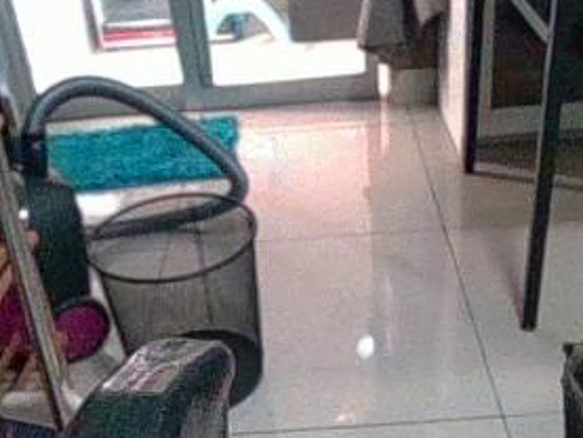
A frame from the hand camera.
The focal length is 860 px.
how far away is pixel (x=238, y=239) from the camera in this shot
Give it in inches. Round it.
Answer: Pixel (x=238, y=239) sits about 50 in away.
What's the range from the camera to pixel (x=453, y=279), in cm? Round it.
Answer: I'd estimate 148 cm.
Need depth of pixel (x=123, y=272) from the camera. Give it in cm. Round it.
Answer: Maybe 130 cm.
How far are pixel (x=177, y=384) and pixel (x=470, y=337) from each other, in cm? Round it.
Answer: Approximately 129 cm.
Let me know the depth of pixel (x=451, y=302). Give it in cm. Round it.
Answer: Close to 142 cm.
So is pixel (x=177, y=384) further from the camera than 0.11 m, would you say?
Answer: nope
